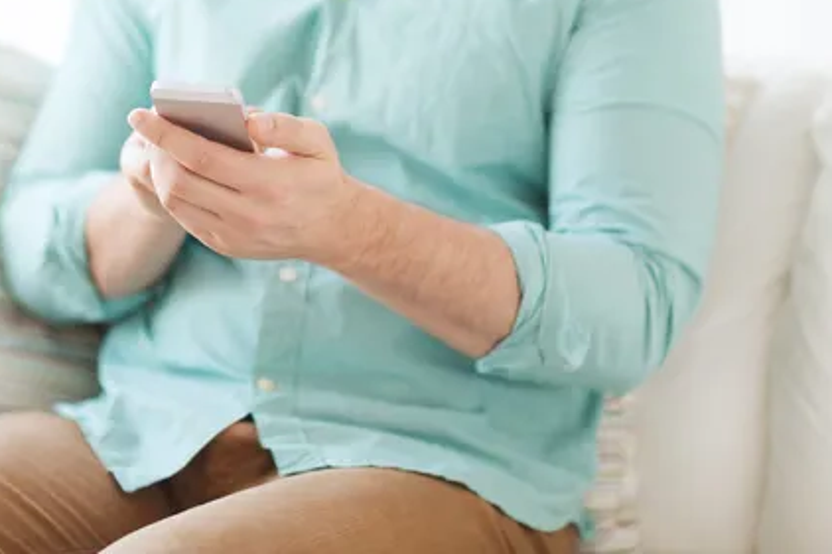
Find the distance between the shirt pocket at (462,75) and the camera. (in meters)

Approx. 1.85 m.

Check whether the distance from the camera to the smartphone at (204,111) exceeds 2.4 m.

No.

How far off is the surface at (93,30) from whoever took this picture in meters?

Approx. 2.03 m.

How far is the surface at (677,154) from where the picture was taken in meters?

Approx. 1.81 m.

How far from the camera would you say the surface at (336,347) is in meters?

Approx. 1.84 m.

